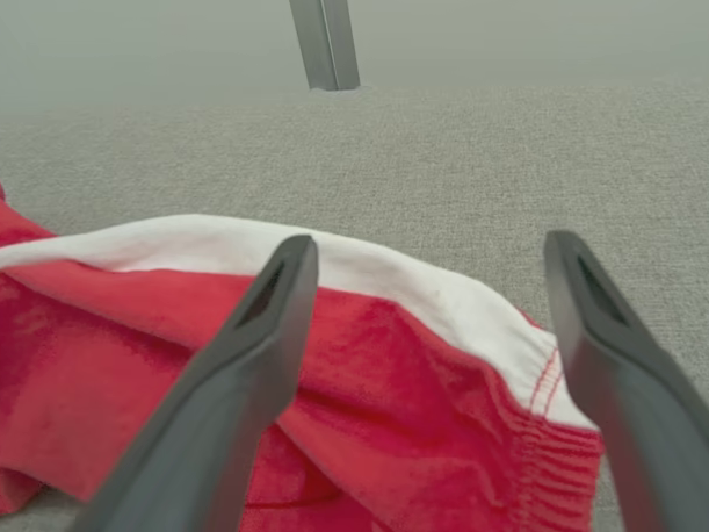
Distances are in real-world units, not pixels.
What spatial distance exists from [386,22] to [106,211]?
47.7 cm

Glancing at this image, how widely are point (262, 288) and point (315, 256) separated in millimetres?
15

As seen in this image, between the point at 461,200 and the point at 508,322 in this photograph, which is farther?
the point at 461,200

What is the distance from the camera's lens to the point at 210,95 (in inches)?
31.40

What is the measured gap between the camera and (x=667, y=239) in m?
0.240

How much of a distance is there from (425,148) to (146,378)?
0.707 feet

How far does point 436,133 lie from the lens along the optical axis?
0.347 meters

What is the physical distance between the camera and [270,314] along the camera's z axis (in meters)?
0.090

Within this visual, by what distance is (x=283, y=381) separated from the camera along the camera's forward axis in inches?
3.55

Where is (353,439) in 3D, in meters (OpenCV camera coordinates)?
(0.000, 0.041, 0.142)

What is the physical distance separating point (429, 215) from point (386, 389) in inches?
5.89

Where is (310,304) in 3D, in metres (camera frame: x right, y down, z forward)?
(-0.007, 0.007, 0.102)

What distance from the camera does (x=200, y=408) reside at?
75 millimetres

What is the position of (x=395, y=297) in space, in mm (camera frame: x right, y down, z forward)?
(11, 8, 145)

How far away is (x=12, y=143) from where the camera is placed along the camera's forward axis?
1.419 feet

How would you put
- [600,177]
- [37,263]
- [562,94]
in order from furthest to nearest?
[562,94] > [600,177] > [37,263]

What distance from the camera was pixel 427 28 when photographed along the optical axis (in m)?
0.673

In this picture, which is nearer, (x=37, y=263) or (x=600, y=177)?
(x=37, y=263)

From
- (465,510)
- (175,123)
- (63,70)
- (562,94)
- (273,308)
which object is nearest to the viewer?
(273,308)

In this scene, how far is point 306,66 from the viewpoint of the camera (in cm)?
74.2

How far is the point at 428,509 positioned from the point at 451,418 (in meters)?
0.020

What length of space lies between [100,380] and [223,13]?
0.655m

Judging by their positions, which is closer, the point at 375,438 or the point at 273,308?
the point at 273,308
